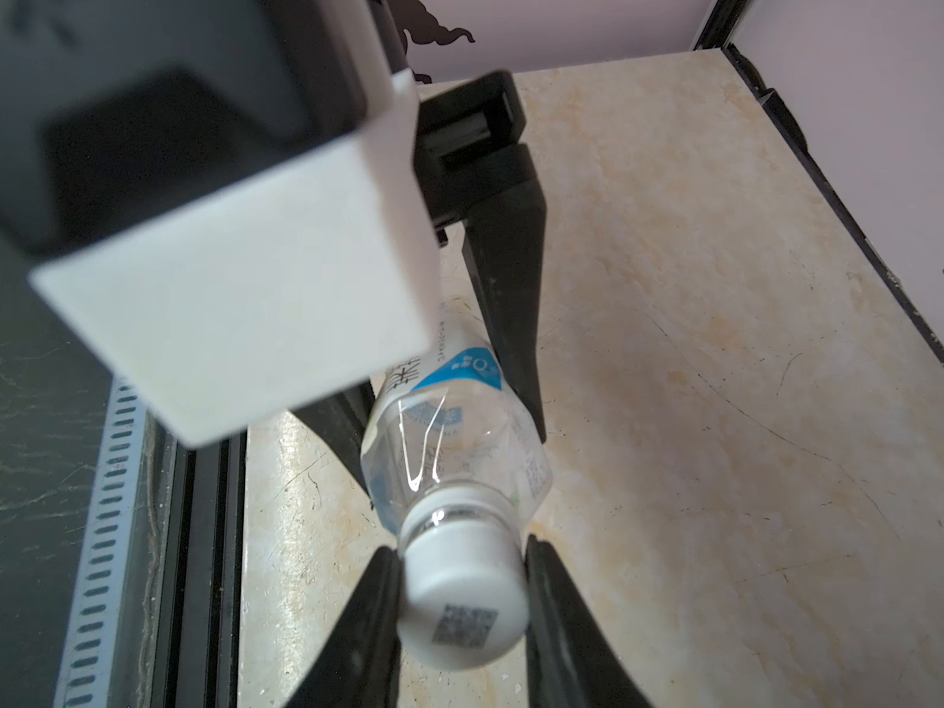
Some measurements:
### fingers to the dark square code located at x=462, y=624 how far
around 12 millimeters

